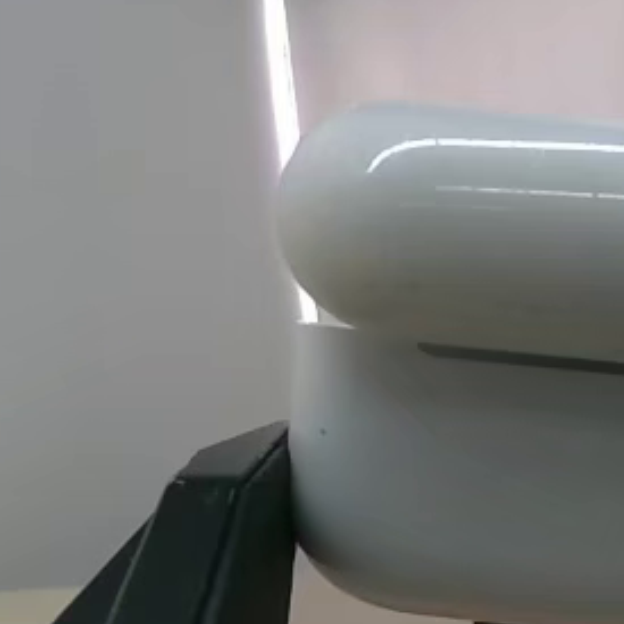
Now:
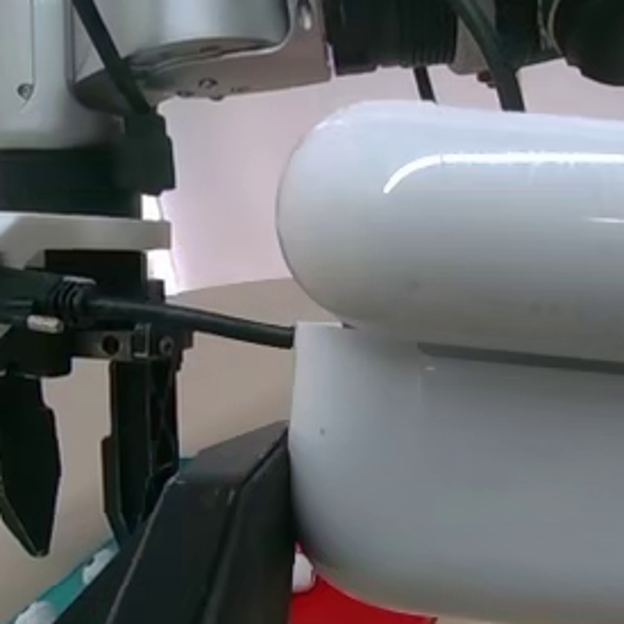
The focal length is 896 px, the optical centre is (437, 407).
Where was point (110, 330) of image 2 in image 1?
hidden
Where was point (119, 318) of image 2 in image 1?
hidden
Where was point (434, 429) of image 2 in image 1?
moved
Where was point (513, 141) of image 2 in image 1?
moved
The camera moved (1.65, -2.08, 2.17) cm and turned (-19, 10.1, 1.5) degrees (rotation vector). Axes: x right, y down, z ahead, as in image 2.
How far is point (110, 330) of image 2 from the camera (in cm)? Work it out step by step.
Match in image 1: hidden, so can't triangulate
Estimated depth ≈ 22.7 cm
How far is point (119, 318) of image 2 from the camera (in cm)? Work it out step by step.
Match in image 1: hidden, so can't triangulate
Estimated depth ≈ 22.2 cm
